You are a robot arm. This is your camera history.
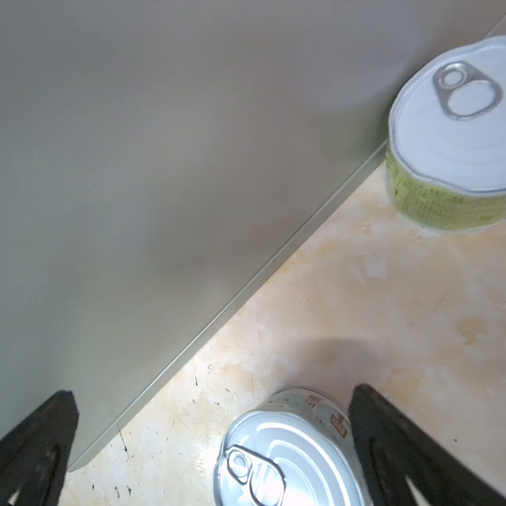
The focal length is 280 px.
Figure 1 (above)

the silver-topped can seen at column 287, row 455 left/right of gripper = right
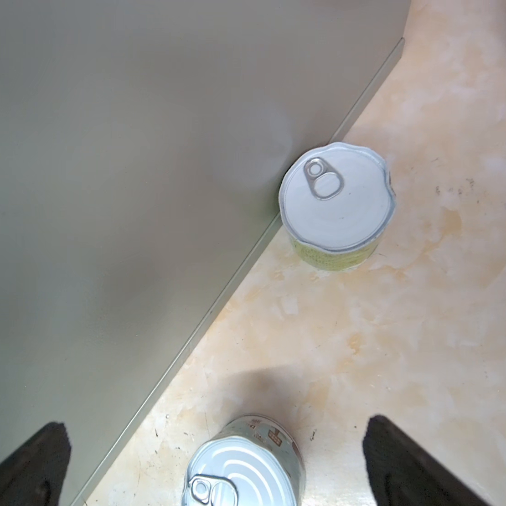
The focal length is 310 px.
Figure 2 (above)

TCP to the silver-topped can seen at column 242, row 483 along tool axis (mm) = 49
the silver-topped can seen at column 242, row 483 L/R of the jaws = right
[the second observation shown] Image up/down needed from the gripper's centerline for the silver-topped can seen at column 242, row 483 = down
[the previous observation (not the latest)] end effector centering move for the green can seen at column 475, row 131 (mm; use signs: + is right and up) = 125, 70
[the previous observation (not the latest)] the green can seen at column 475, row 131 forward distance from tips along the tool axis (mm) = 76
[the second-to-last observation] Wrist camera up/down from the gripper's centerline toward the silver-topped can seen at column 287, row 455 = down
